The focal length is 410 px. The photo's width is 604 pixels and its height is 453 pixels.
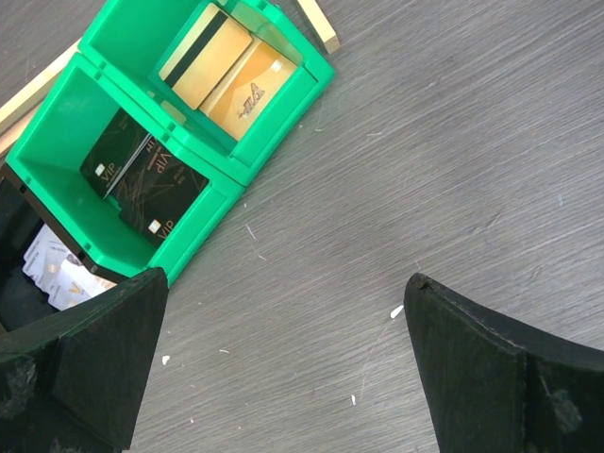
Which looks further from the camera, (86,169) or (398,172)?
(86,169)

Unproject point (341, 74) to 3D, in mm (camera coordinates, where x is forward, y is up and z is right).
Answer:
(359, 133, 34)

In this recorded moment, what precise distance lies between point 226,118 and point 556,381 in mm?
356

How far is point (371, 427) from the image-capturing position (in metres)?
0.337

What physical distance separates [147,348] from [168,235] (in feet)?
0.861

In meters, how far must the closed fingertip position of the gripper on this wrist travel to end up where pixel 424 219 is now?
0.215

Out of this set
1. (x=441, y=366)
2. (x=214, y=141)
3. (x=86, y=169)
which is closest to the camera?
(x=441, y=366)

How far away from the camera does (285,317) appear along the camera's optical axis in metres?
0.363

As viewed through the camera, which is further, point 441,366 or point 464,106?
point 464,106

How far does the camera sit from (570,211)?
0.307 metres

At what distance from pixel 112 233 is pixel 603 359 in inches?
14.46

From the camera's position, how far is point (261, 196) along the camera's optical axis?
0.374 meters

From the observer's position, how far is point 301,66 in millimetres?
322

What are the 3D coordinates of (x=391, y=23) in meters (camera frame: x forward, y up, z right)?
(0.349, 0.173, 0.076)

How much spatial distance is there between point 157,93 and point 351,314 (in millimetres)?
272

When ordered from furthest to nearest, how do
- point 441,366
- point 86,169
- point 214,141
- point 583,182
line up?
1. point 86,169
2. point 214,141
3. point 583,182
4. point 441,366

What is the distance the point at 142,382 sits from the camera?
0.127 m

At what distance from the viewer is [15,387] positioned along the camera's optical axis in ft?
0.220

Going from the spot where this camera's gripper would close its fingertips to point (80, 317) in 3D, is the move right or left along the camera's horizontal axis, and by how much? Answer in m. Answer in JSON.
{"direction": "left", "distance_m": 0.046}

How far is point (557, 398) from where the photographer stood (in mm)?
65

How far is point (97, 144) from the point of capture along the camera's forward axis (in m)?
0.409

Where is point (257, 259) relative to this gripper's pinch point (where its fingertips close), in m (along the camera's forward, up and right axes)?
(0.224, -0.010, -0.034)

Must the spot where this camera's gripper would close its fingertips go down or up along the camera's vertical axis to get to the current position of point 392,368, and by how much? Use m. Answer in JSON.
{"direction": "down", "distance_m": 0.097}

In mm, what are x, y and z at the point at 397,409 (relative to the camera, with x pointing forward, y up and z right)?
(332, -149, 78)

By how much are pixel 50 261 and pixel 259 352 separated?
0.786 feet

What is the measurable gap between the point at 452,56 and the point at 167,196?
0.276 metres

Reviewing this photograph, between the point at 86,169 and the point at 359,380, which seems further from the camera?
the point at 86,169
